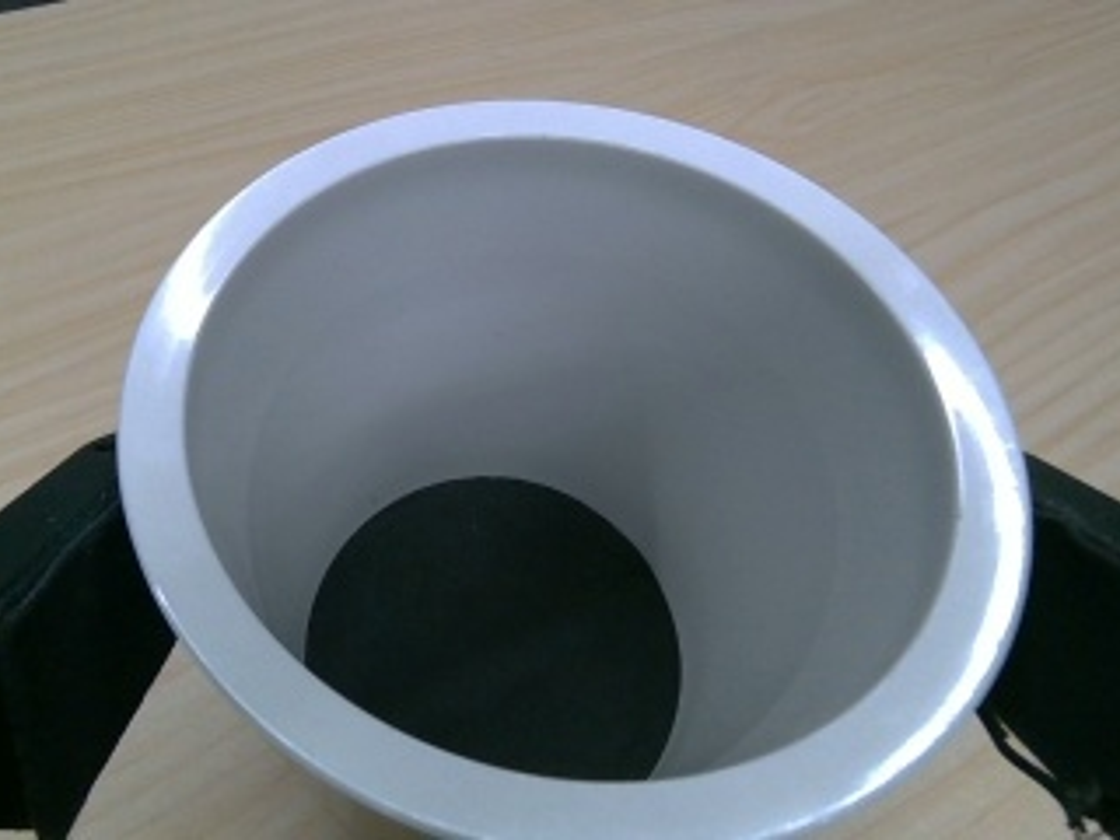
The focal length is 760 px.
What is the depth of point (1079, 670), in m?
0.068
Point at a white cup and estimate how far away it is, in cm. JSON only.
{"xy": [526, 288], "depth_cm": 9.8}
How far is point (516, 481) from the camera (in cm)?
13.0
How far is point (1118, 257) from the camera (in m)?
0.233
